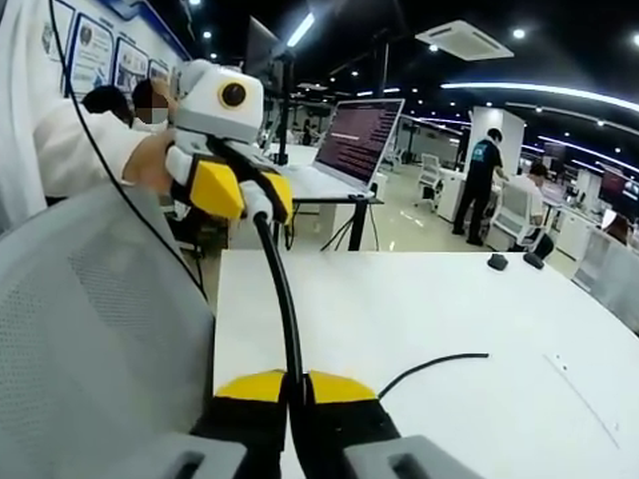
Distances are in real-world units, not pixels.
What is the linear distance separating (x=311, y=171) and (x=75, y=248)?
0.734 meters

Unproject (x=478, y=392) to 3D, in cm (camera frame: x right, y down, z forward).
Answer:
(23.5, 21.8, 31.8)

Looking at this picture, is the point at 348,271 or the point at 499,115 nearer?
the point at 348,271

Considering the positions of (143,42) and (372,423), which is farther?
(143,42)

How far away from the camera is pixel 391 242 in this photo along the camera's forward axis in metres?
3.129

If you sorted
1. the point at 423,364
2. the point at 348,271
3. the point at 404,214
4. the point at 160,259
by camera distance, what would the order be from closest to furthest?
the point at 160,259 < the point at 423,364 < the point at 348,271 < the point at 404,214

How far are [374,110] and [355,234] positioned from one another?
1.237 ft

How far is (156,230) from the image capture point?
31.6cm

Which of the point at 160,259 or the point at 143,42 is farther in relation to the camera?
the point at 143,42

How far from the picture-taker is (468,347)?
16.28 inches

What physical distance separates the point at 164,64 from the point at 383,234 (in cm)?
388.7

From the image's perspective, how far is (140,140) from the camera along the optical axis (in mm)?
262

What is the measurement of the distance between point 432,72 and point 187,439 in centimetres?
609.2

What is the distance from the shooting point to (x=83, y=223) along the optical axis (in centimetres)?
19.7

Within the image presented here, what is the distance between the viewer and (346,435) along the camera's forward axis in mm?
66

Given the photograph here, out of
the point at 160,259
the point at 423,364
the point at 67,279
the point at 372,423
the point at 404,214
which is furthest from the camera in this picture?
the point at 404,214

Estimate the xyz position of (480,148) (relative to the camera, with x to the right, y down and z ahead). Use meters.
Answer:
(2.145, -1.203, 3.158)

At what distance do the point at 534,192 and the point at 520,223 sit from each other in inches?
14.02

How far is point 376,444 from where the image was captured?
0.194ft

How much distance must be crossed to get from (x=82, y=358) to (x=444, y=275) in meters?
0.724

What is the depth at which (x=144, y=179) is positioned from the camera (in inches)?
10.52

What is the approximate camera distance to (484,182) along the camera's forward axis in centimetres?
322.1

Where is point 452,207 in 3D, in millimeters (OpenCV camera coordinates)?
(2133, -520, 4137)
